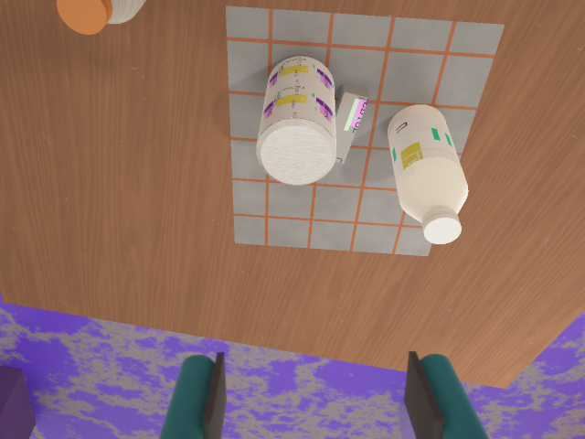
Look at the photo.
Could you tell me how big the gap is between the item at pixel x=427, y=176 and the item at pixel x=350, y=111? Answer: Approximately 0.034 metres.
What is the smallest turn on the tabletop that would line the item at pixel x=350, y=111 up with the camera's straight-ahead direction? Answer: Approximately 11°.
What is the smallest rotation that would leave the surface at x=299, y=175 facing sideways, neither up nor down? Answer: Approximately 90°.
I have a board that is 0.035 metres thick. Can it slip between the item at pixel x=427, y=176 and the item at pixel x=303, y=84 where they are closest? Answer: Yep.
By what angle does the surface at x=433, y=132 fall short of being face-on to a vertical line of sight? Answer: Approximately 90°.
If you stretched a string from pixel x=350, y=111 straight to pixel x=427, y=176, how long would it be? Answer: Approximately 0.115 metres.
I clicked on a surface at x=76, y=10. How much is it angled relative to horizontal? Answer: Approximately 0°.
